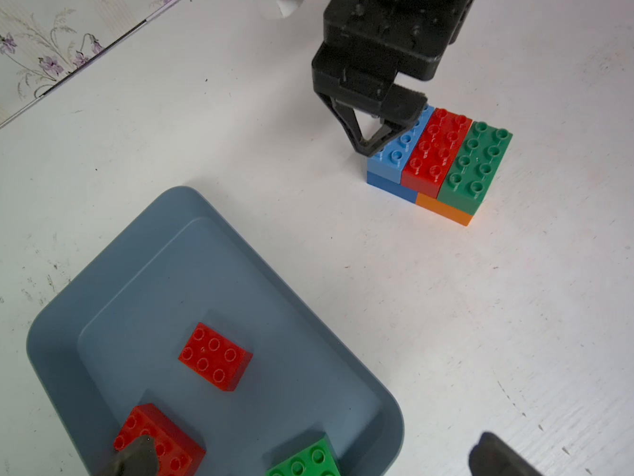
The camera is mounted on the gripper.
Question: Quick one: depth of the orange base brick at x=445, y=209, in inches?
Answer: Its depth is about 10.5 in.

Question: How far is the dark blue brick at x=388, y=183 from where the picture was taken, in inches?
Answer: Maybe 11.1 in.

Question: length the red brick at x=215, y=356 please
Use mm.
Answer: Estimated 52 mm.

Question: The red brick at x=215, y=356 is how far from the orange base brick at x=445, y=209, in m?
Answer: About 0.218 m, straight-line.

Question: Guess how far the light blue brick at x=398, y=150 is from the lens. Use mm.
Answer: 255 mm, roughly.

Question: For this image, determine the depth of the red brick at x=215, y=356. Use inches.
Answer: Around 10.0 in.

